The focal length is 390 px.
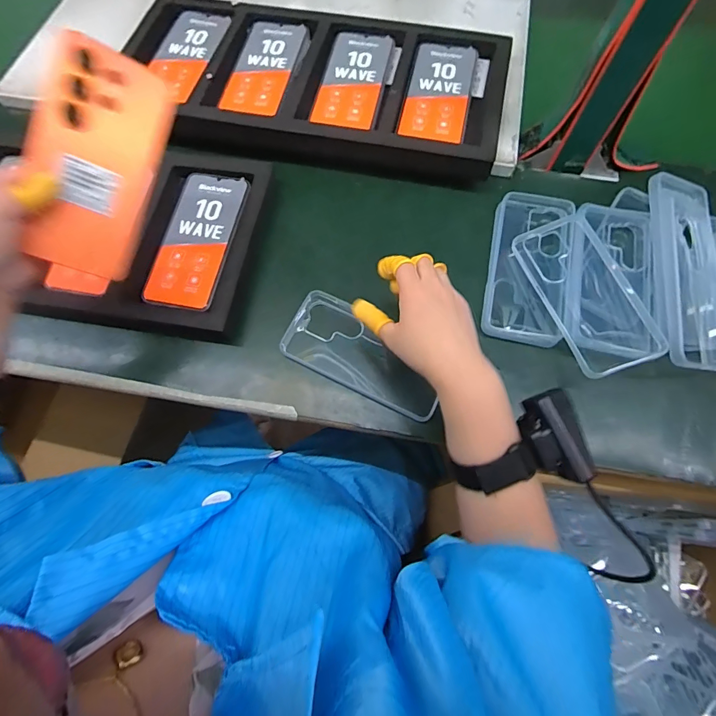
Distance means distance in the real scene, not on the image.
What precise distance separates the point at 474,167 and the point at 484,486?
0.35 m

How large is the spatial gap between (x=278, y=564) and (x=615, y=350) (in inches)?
14.10

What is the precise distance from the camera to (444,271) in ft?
1.15

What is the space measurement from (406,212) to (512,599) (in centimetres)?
40.2

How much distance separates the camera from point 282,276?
427mm

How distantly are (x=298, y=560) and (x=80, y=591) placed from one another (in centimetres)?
11.1

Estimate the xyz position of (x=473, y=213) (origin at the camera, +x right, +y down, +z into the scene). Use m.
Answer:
(0.136, -0.170, 0.455)

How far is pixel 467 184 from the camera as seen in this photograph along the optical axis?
1.535 ft

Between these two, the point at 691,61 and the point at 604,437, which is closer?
the point at 604,437

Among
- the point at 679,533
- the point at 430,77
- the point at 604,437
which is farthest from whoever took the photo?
the point at 430,77

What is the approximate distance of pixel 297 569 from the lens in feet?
0.77

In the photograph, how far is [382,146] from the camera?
442 millimetres

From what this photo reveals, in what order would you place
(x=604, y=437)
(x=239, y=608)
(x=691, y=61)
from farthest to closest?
(x=691, y=61), (x=604, y=437), (x=239, y=608)

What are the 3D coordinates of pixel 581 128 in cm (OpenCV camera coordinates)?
(25.0, -25.7, 43.3)

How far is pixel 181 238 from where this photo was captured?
440 mm

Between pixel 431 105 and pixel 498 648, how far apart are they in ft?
1.73

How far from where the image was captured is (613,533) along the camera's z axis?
1.546 feet

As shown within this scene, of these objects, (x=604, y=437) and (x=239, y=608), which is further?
(x=604, y=437)

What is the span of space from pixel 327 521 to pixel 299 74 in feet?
1.72

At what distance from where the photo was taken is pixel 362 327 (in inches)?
16.41

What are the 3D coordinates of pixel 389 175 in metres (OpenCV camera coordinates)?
(0.039, -0.226, 0.479)

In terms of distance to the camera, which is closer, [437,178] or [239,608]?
[239,608]

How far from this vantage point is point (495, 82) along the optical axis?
49.0 cm
